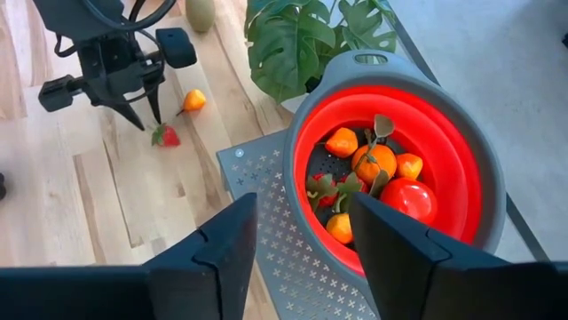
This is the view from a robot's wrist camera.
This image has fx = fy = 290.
Give me the range from the camera to the red bowl at 461,169. -> 28.4cm.
Check which of the red strawberry at 165,136 and the surface at 553,17 is farther from the camera. -> The surface at 553,17.
Which of the two, the surface at 14,60 or the surface at 363,42, is further from the camera? -> The surface at 14,60.
Say the depth of the surface at 98,185. -> 40.3cm.
Tell me the distance between the camera and the surface at 446,63. -> 177.1cm.
